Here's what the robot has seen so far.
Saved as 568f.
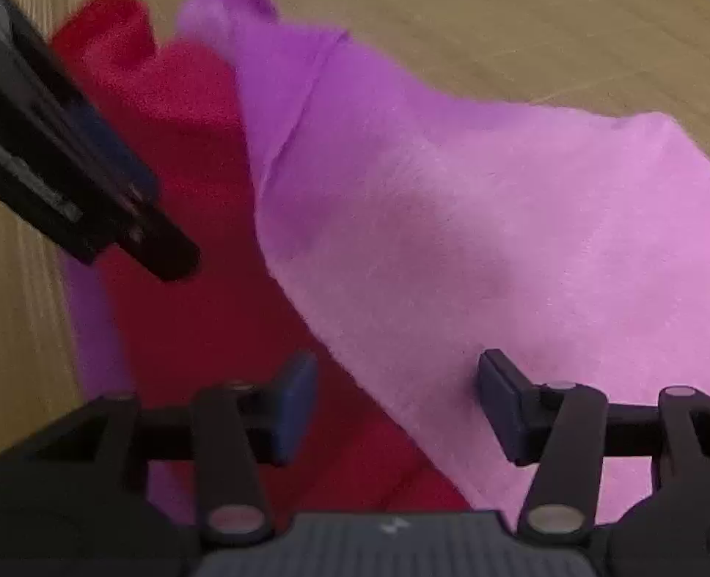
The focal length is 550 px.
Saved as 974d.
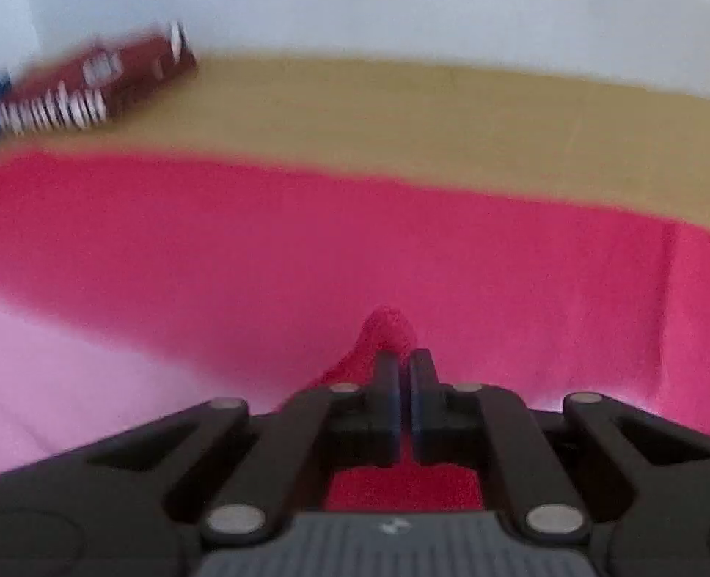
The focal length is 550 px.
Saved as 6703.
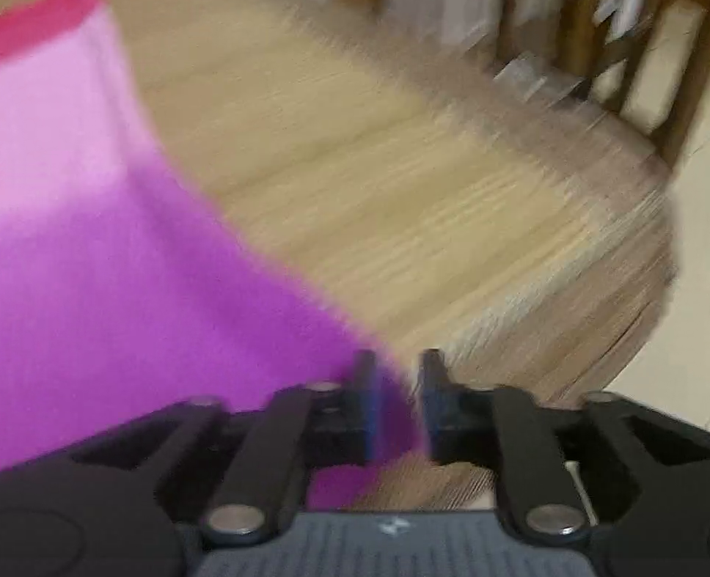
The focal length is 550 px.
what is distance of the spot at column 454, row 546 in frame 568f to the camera ~5.7 cm
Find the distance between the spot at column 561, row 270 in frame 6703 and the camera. ~19.3 cm
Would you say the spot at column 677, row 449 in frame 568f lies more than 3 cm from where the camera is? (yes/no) Yes
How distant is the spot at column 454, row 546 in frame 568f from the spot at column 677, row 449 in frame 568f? ~4.3 cm
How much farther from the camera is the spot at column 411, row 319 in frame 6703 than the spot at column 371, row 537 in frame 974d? 12.4 cm
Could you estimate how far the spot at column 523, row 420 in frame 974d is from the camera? ~8.8 cm
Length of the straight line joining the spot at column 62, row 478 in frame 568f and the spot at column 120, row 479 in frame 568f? ~0.9 cm
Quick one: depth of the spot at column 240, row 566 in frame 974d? ~5.3 cm
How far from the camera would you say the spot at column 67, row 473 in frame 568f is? ~6.8 cm
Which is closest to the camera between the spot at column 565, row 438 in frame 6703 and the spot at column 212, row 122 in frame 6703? The spot at column 565, row 438 in frame 6703
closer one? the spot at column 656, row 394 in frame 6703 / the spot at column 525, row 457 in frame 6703 The spot at column 525, row 457 in frame 6703
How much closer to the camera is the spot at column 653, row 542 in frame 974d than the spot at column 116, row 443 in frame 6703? 2.9 cm
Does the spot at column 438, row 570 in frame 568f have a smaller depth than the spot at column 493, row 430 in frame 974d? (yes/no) Yes
